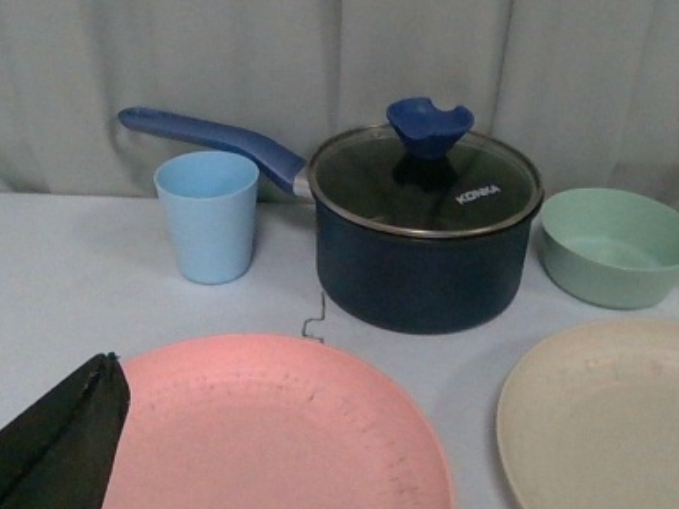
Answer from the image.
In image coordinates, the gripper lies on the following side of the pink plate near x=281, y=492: right.
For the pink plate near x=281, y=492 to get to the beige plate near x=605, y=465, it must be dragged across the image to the right.
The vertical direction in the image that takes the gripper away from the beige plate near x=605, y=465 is up.
